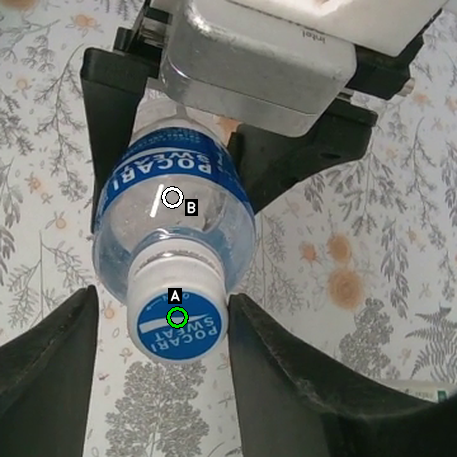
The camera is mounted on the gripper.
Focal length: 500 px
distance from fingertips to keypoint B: 4 cm
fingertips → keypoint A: 1 cm
